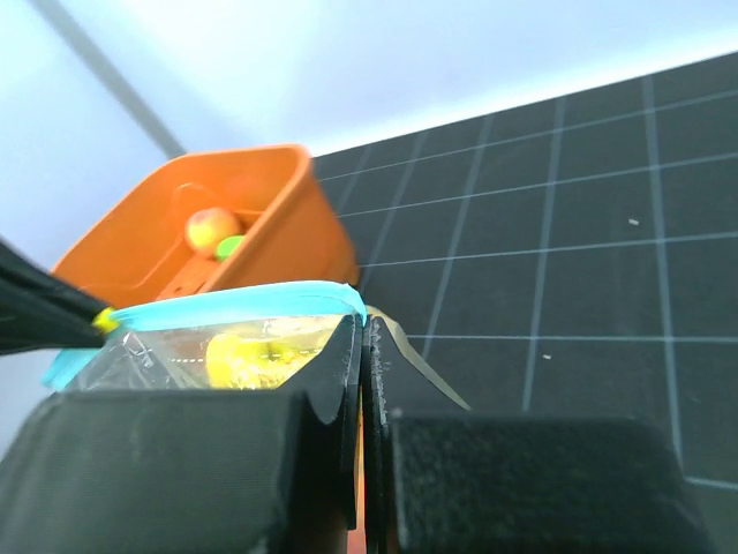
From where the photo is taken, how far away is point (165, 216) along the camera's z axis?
718 mm

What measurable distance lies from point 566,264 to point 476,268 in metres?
0.09

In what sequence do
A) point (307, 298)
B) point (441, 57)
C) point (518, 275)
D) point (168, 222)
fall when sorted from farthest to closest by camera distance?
1. point (168, 222)
2. point (441, 57)
3. point (518, 275)
4. point (307, 298)

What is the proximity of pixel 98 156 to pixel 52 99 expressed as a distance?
115 mm

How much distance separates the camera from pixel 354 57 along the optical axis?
718mm

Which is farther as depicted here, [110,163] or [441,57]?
[110,163]

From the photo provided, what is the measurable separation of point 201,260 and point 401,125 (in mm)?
409

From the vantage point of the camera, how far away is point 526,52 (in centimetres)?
63.3

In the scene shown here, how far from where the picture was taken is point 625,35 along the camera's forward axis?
22.83 inches

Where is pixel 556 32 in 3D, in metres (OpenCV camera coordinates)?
(0.250, -0.328, 0.601)

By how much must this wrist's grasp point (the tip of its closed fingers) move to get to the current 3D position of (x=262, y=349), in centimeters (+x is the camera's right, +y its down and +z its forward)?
(-4.2, 1.2, 3.6)

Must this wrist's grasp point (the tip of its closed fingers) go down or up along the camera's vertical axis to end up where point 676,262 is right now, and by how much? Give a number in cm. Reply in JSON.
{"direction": "up", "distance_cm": 3.0}

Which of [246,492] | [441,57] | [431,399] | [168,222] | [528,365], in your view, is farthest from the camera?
[168,222]

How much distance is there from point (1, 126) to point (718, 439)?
1018 millimetres

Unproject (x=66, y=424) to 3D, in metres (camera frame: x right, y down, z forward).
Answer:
(-0.022, 0.011, 0.032)

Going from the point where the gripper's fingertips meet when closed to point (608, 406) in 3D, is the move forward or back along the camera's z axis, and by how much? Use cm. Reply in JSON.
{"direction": "forward", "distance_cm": 19.3}

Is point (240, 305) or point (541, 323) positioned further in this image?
point (541, 323)

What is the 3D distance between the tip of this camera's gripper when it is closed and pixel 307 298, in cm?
2.9

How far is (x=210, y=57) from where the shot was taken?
2.637 ft

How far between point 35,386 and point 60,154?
410 millimetres

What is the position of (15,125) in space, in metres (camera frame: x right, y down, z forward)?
(-0.601, -0.256, 0.756)

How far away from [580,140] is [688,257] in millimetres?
227

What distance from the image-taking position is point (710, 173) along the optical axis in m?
0.44

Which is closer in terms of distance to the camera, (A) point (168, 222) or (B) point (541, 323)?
(B) point (541, 323)

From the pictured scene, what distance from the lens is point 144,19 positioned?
2.583 ft

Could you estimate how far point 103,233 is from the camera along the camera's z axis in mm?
655

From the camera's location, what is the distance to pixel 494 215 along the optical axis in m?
0.54
